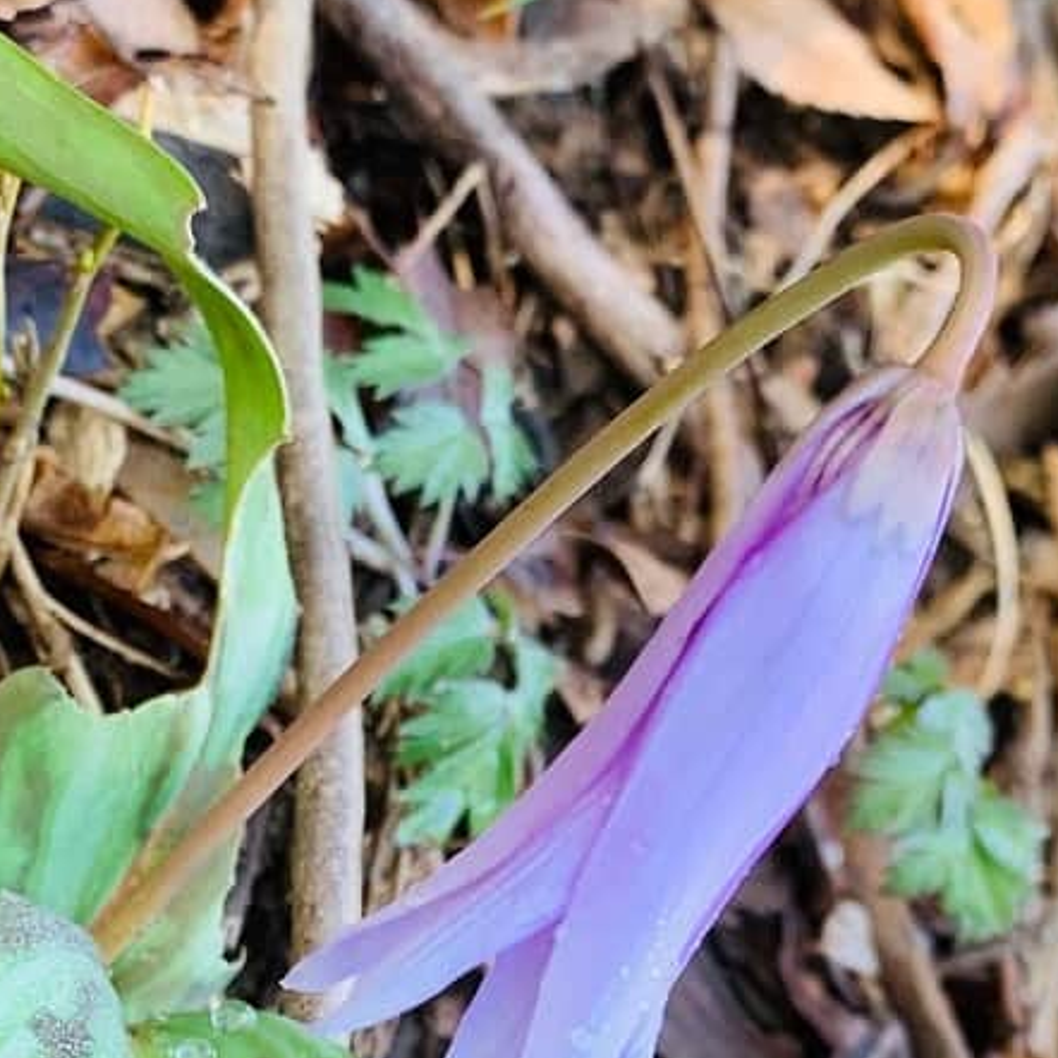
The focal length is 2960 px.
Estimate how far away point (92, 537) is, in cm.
20.7
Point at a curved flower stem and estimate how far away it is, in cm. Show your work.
Position in the image: (549, 511)
Endpoints: (92, 920), (961, 214)
Size in the image = sqrt((961 - 92)^2 + (920 - 214)^2) = 1120 px
Physical size ≈ 6.1 cm
Distance = focal length * physical size / size in the image = 2960 * 6.1 / 1120 = 16.1 cm
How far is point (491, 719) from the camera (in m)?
0.214
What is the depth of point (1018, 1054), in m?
0.256
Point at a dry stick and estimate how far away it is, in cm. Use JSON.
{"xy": [496, 147], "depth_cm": 24.9}
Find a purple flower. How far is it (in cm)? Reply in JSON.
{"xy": [671, 788], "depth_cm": 16.0}
